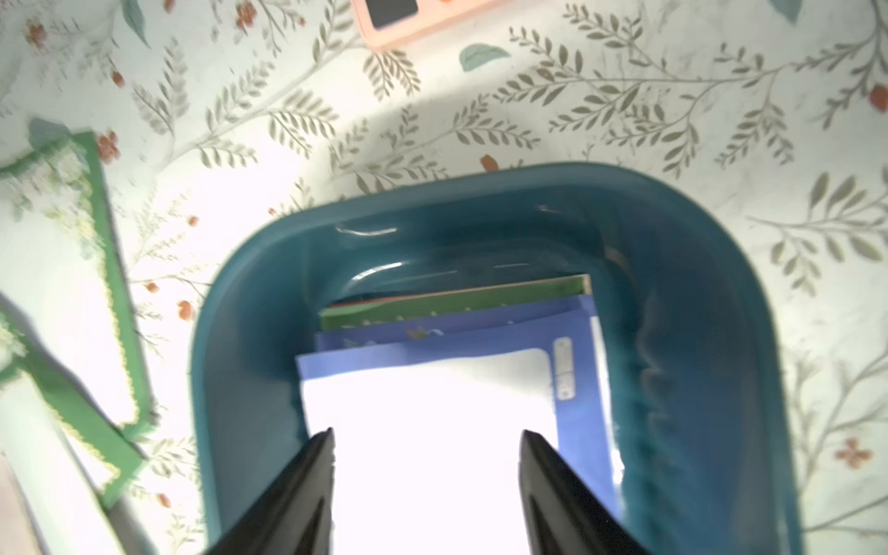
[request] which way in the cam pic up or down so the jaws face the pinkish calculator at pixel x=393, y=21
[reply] up
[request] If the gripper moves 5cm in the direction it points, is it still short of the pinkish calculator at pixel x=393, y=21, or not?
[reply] Yep.
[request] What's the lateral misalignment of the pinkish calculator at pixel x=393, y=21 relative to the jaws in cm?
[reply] left 1.8
